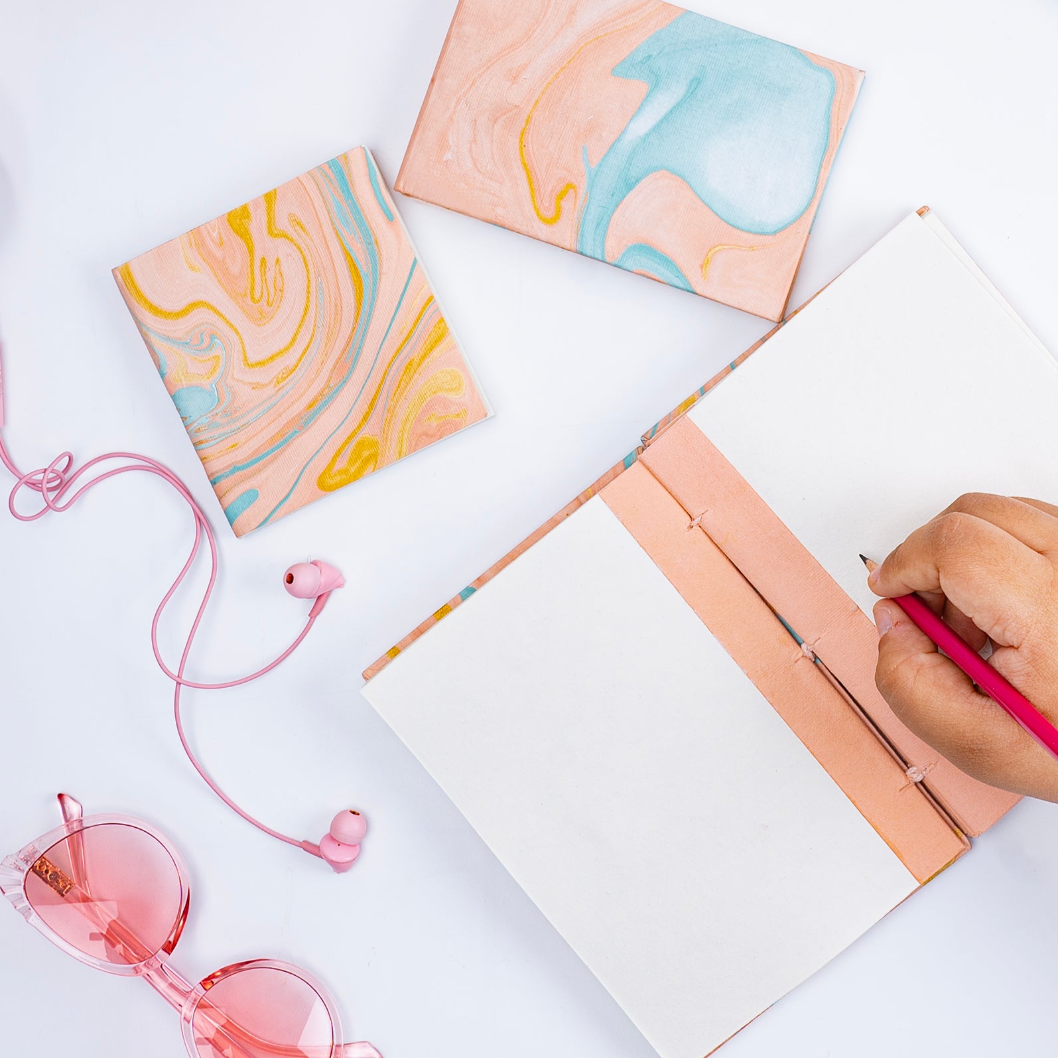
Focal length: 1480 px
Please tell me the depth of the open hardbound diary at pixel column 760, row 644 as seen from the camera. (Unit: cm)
52.0 cm.

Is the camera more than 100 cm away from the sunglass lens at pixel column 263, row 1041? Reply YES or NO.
NO.

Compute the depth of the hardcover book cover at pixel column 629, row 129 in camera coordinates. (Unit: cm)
53.8 cm.

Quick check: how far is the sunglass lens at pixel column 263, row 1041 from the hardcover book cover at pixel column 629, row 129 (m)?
0.367 m.

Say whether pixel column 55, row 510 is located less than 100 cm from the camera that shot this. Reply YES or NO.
YES.

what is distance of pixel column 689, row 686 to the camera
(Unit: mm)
523 mm.

